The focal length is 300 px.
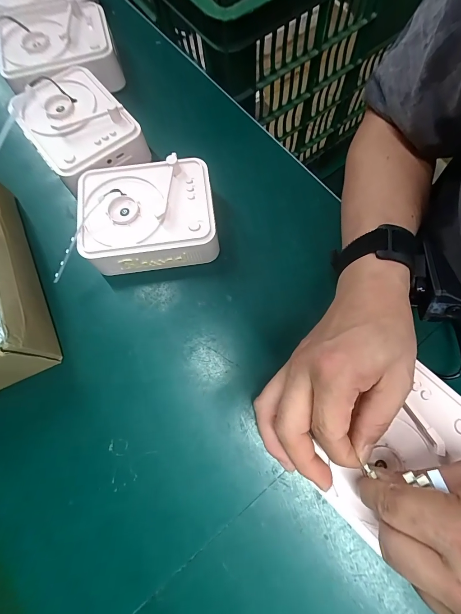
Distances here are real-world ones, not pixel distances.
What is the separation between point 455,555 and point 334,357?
101 mm

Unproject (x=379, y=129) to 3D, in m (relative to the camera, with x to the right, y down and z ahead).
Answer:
(0.139, -0.165, 0.271)

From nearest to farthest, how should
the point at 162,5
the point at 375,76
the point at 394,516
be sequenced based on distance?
the point at 394,516 < the point at 375,76 < the point at 162,5

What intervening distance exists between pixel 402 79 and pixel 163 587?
1.455ft

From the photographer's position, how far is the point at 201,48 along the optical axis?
366 millimetres

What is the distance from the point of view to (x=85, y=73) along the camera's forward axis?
335 millimetres

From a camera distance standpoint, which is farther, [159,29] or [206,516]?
[159,29]

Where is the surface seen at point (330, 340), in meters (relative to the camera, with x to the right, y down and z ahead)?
(0.064, 0.022, 0.184)

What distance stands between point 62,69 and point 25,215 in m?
0.167

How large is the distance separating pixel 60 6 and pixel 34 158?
19.4 centimetres

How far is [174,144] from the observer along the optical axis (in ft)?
1.374

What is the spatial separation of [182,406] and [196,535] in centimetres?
10.1

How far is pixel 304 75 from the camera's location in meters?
0.429

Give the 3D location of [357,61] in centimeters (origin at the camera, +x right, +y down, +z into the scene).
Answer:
(20.7, -39.7, 47.4)

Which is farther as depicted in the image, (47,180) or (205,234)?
(47,180)

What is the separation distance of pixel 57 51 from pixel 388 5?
44.5cm

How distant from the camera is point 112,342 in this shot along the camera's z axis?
11.35 inches

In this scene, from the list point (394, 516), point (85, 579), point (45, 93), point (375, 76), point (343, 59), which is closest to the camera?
point (394, 516)

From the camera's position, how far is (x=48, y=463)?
259mm

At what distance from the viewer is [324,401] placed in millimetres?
175

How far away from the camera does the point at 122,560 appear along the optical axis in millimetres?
233

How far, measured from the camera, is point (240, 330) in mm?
281
